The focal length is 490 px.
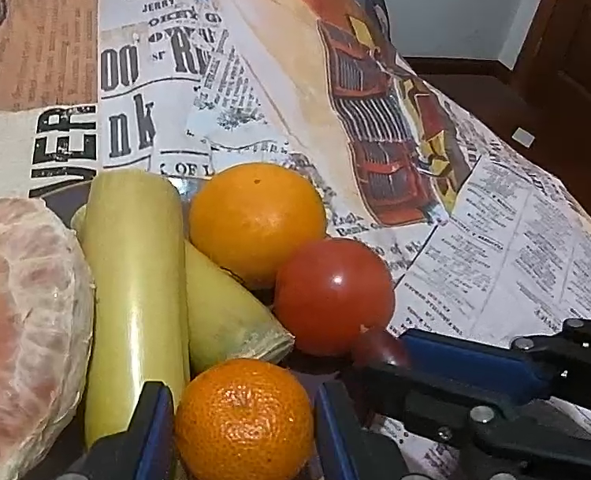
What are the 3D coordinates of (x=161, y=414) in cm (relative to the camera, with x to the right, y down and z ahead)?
(-3.0, 3.9, 10.1)

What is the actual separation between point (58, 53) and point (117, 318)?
303 mm

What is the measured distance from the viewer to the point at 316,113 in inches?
13.44

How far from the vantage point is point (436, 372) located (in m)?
0.160

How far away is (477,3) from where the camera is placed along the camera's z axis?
1.738 meters

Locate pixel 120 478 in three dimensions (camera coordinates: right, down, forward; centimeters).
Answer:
(-3.2, 4.4, 7.7)

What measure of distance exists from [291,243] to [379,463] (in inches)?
5.11

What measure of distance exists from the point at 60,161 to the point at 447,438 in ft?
0.854

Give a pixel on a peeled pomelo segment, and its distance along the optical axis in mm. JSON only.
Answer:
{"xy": [9, 351], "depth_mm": 115}

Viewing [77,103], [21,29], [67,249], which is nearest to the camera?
[67,249]

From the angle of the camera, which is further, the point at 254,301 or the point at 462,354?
the point at 254,301

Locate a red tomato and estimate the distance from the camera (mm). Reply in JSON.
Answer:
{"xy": [332, 295], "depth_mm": 175}

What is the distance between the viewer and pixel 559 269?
0.287 metres

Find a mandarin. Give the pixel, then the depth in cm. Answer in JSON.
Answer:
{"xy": [243, 428], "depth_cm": 10.8}

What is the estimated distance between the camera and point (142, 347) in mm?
141

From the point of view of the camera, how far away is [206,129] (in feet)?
1.034

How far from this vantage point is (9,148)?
269 mm

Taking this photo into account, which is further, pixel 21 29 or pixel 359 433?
pixel 21 29

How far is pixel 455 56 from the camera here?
1.923 meters

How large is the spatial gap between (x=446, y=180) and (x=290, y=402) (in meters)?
0.244
